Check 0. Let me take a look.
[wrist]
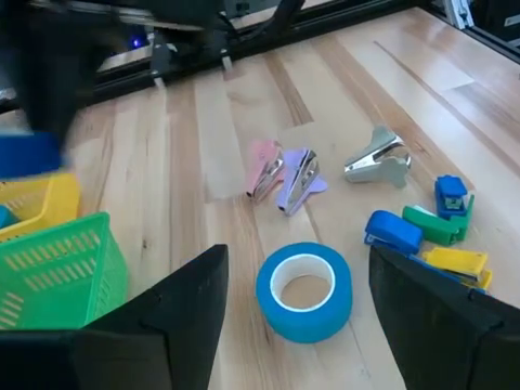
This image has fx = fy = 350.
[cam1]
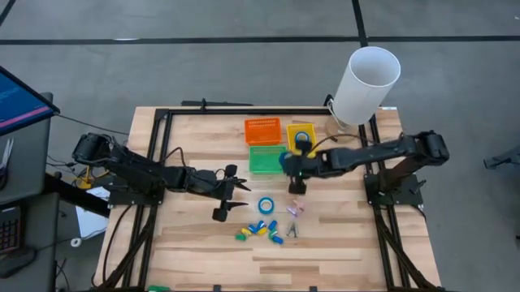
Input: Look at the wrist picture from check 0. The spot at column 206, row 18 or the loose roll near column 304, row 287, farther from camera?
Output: The loose roll near column 304, row 287
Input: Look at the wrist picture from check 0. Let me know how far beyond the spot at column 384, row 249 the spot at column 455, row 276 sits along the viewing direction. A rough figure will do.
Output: Roughly 11 cm
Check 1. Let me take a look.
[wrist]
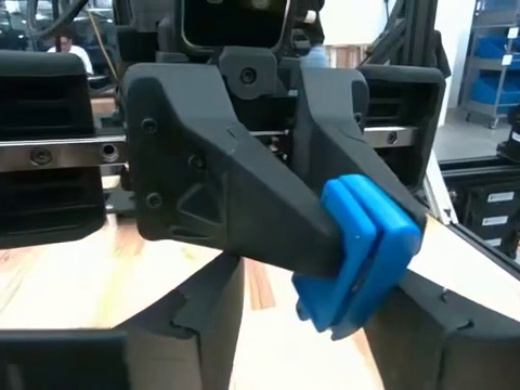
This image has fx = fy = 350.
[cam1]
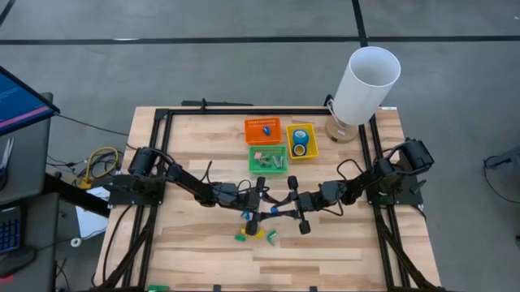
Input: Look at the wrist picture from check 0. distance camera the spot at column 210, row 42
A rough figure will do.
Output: Roughly 53 cm
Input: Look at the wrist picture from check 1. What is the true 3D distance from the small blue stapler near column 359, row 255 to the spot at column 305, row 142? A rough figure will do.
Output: Roughly 6 cm
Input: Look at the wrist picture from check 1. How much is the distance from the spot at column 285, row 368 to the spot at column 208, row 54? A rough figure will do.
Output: Roughly 21 cm
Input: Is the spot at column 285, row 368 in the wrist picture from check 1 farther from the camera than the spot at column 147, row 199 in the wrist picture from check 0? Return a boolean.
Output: False
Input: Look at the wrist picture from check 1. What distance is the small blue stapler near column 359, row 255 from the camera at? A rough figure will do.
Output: Roughly 6 cm
